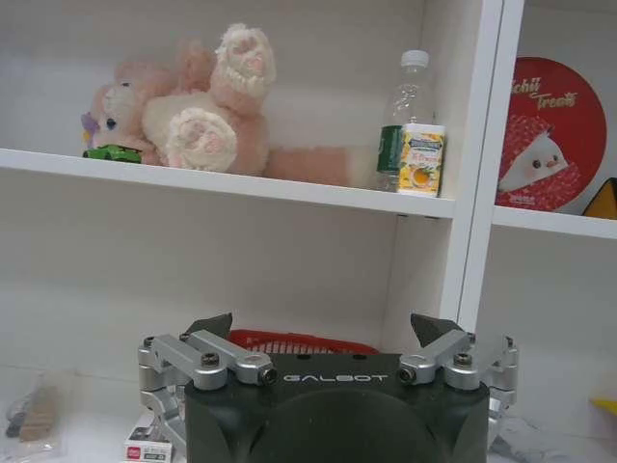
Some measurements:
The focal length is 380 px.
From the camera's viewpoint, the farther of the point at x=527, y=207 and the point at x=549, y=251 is the point at x=549, y=251.
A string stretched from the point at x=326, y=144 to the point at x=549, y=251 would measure 398 millimetres.
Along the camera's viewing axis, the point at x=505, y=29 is 350 millimetres out.
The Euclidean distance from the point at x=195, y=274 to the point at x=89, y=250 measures 179 millimetres.
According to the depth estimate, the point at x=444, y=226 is 383 millimetres from the camera.
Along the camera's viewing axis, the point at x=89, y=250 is 612 millimetres out.
